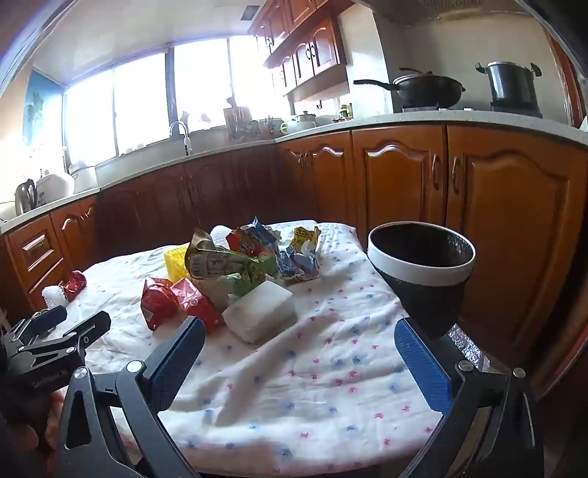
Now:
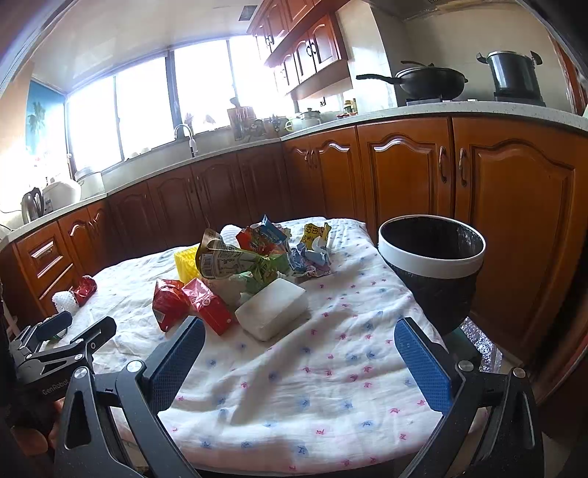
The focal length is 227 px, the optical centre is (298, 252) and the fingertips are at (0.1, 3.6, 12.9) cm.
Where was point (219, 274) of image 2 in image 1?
[208, 275]
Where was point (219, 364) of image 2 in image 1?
[206, 365]
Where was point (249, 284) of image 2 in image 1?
[237, 286]
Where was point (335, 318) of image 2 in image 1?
[322, 322]
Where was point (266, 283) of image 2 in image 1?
[254, 285]
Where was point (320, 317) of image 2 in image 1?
[306, 321]
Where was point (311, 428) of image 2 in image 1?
[295, 431]
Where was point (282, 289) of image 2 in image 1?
[270, 292]
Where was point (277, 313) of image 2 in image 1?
[264, 316]
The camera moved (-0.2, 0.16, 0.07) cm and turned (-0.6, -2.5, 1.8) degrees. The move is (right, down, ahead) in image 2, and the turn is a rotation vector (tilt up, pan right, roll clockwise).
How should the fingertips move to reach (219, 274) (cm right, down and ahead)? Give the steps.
Match in image 1: (208, 275)
Lens distortion: small
With the camera's turn undone = (208, 275) rotated by (0.6, 2.5, -1.8) degrees = (220, 275)
Shift in x = 220 − 219 = 1 px, too small to triangulate
Depth by eye ≈ 27.2 cm
Right of the camera ≈ -9.9 cm
Down from the camera ≈ 2.8 cm
From the fingertips = (right, down, depth) − fingertips = (-9.9, 2.8, 27.2) − (0.1, 3.6, 12.9) = (-10.0, -0.8, 14.3) cm
Between the fingers? no
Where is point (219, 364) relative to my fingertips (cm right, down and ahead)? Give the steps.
Match in image 1: (206, 365)
Lens distortion: too large to triangulate
Depth by eye ≈ 21.6 cm
Right of the camera ≈ -8.6 cm
Down from the camera ≈ 12.2 cm
From the fingertips = (right, down, depth) − fingertips = (-8.6, 12.2, 21.6) − (0.1, 3.6, 12.9) = (-8.7, 8.6, 8.7) cm
Between the fingers? no
